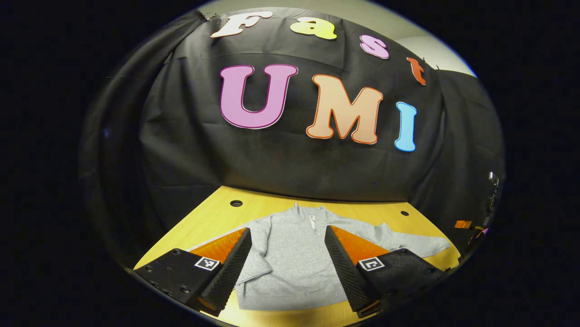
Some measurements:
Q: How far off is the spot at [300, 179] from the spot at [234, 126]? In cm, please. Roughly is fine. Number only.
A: 37
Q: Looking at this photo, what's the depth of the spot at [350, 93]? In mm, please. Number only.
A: 466
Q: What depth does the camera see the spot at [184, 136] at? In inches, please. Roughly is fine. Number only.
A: 20
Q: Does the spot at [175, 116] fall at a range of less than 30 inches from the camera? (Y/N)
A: Y
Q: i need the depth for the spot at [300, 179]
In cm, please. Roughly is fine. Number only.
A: 61
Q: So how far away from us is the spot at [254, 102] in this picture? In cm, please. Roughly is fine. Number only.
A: 49
